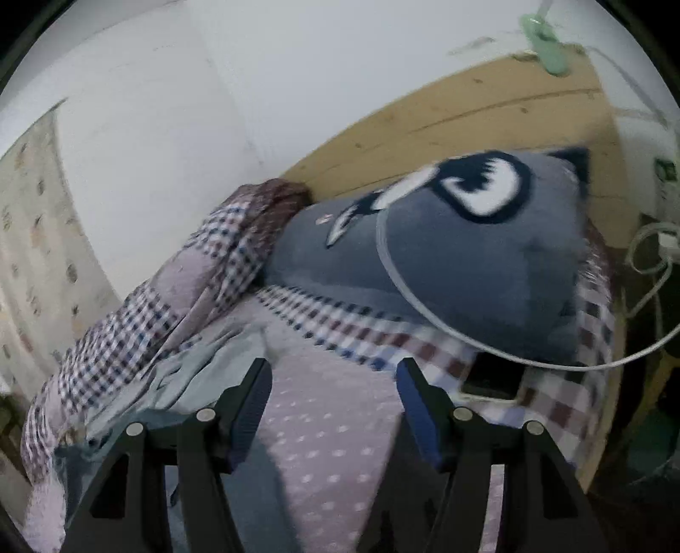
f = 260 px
Verify: the spot at pixel (542, 177) has smaller depth from the camera than the spot at pixel (424, 176). Reply YES or NO.

YES

Need the closer of the bed seen at (331, 463) and the pale-blue garment seen at (191, 374) to the camera.

the bed

distance from camera to the grey pillow seen at (467, 246)?

roughly 248 millimetres

How far away does the spot at pixel (262, 504) sit from the point where this was shot?

roughly 210 millimetres

Depth to the spot at pixel (129, 271), please.

roughly 1021 millimetres

The spot at pixel (542, 177) closer than 500 millimetres to the lens? Reply YES or NO.

YES

